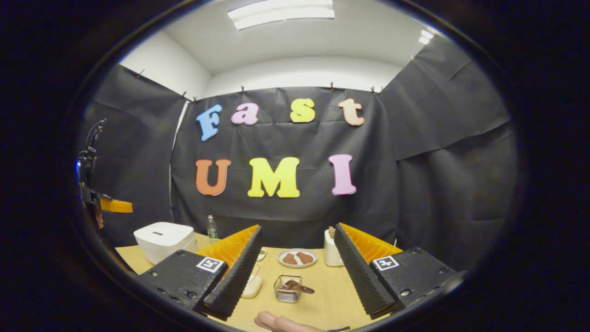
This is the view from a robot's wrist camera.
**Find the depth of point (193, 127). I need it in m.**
Close to 1.067 m.

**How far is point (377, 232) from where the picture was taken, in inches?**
It's roughly 33.0 in from the lens.

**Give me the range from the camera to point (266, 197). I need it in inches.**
Looks like 38.1 in.

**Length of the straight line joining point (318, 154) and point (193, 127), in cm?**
The distance is about 115.3 cm.

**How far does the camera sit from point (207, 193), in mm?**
Estimated at 953 mm.

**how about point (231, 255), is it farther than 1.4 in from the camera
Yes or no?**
yes

